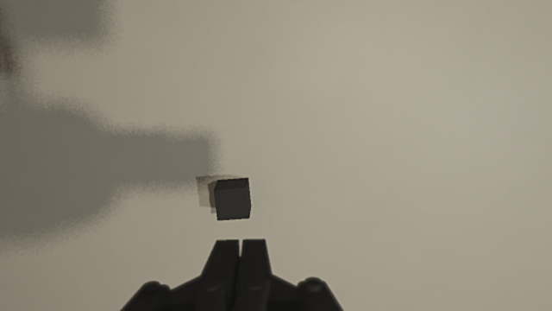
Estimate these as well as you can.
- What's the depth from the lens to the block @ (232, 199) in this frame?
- 402 millimeters
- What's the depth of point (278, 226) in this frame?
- 443 millimeters
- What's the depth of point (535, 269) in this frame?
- 456 millimeters
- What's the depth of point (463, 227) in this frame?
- 443 millimeters
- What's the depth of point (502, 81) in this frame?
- 404 millimeters
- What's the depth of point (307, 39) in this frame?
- 394 millimeters
